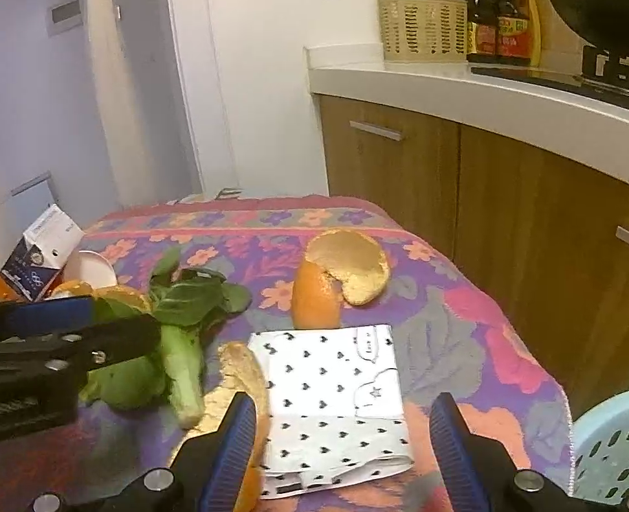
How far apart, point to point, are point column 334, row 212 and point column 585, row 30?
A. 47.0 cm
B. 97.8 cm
A.

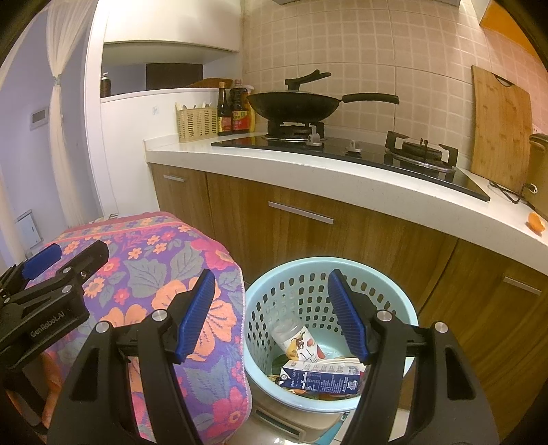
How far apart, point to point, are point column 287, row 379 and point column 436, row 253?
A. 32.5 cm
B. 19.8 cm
A.

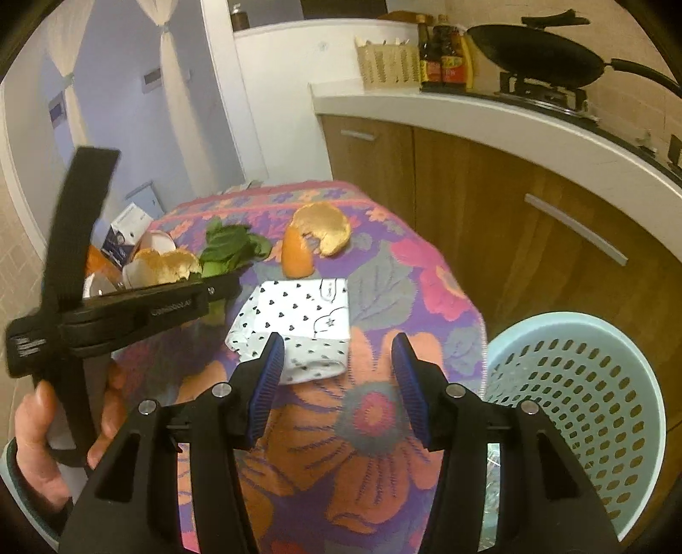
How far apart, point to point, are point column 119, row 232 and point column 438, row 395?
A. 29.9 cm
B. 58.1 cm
A.

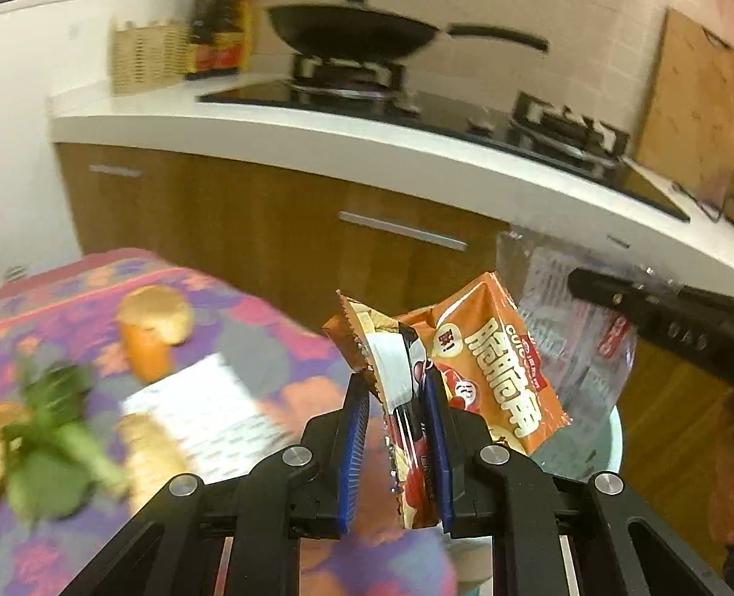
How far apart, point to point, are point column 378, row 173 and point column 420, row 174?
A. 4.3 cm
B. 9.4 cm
A.

